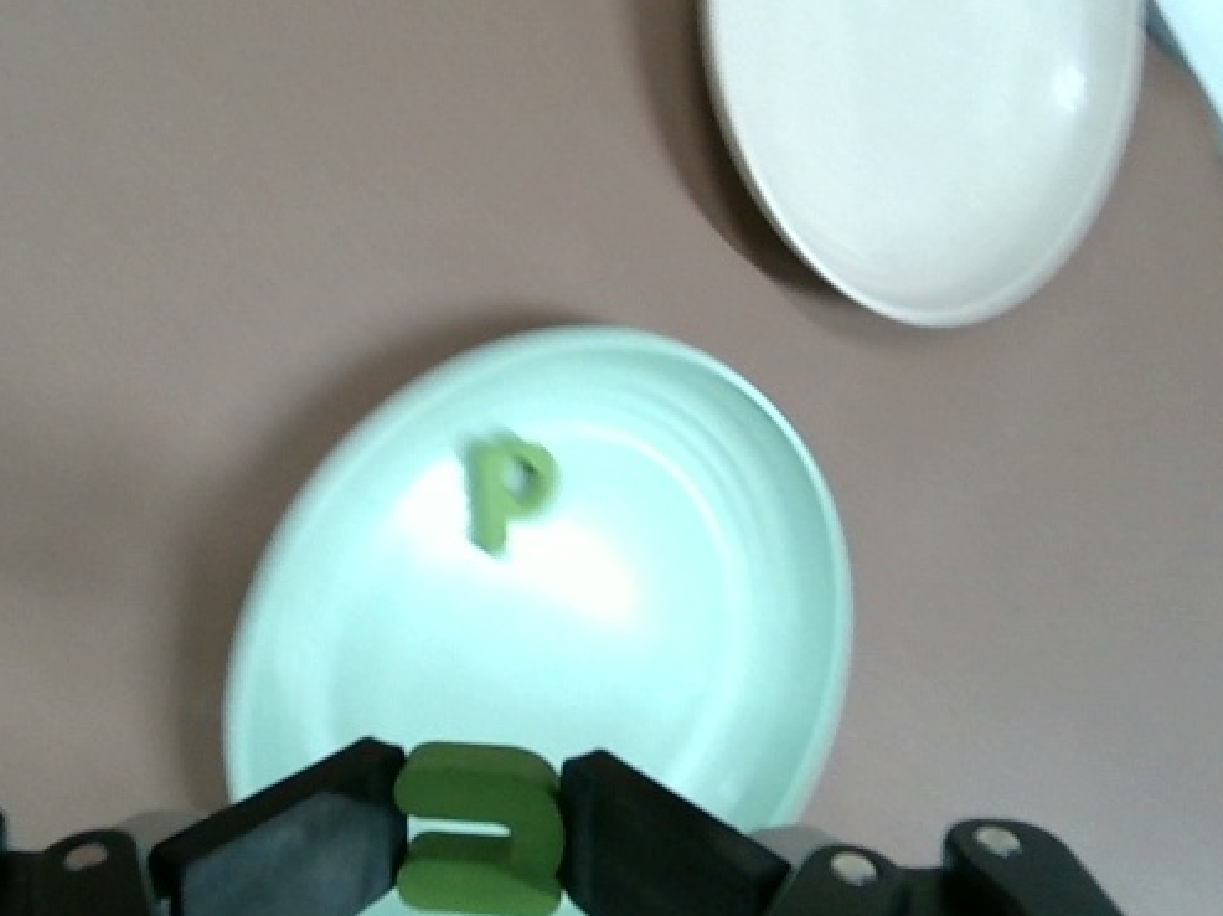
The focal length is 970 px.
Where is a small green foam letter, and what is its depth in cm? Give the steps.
Location: (462, 783)
Opposite edges: (473, 912), (484, 746)
Apparent size = √((484 − 473)² + (912 − 746)²) = 166 px
Physical size ≈ 2.3 cm
Depth = focal length × physical size / apparent size = 970 × 2.3 / 166 = 13.4 cm
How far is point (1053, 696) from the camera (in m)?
0.431
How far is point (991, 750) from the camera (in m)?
0.414
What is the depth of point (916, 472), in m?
0.374
